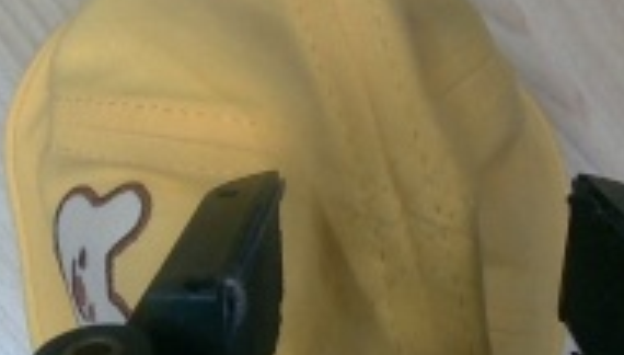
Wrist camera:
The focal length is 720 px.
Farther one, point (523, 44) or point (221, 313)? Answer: point (523, 44)
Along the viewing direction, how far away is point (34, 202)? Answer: 21.9 centimetres
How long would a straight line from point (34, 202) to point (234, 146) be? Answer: 11.5 centimetres
